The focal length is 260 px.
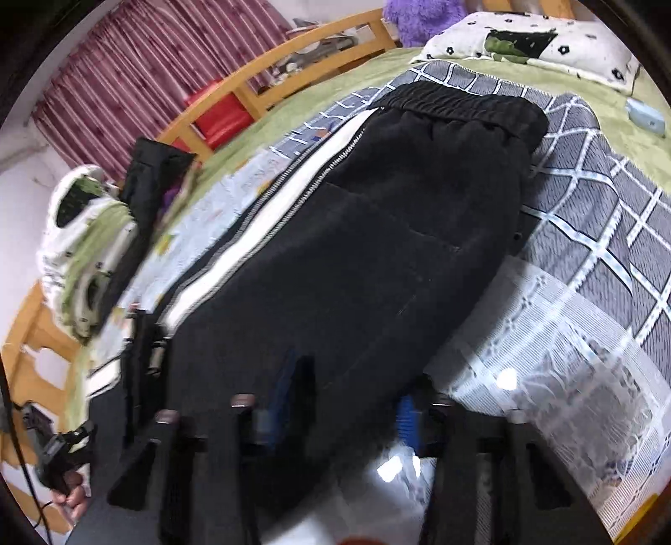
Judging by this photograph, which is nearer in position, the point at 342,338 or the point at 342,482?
the point at 342,482

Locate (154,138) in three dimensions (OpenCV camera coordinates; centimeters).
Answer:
(-163.7, -129.1, 156.3)

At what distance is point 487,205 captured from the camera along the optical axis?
111 mm

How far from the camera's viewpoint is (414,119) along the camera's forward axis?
0.462ft

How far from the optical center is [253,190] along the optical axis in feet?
1.164

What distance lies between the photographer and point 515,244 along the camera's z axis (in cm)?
10.4

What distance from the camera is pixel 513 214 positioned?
103 millimetres

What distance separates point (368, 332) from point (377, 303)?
15mm

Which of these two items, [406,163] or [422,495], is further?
[406,163]

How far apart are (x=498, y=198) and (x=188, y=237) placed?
461 millimetres

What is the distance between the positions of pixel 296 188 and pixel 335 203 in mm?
62

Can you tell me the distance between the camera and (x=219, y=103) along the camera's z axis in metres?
1.472

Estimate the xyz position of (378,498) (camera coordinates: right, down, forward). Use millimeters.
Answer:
(15, 85, 76)

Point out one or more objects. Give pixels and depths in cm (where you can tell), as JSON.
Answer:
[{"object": "dotted pillow", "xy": [528, 45]}, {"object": "checked blanket", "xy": [607, 201]}, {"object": "pants", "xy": [369, 234], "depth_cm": 14.9}]

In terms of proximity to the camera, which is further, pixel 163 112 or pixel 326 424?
pixel 163 112

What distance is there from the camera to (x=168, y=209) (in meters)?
0.621

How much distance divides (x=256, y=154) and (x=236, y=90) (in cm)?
58.7

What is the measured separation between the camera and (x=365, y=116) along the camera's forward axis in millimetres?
186
